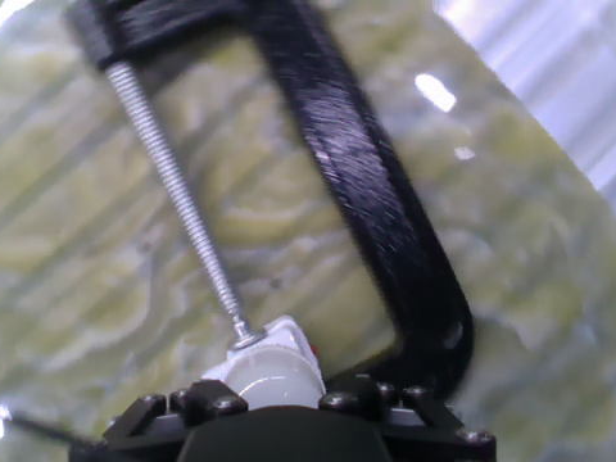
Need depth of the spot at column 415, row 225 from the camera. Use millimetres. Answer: 340 mm
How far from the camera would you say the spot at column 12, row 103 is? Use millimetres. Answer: 344 mm
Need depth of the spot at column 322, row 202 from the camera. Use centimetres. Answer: 35.3 cm
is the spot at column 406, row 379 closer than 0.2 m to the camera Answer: no
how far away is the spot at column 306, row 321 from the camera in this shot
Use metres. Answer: 0.352 m
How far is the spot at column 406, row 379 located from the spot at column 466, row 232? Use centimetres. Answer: 9.5 cm
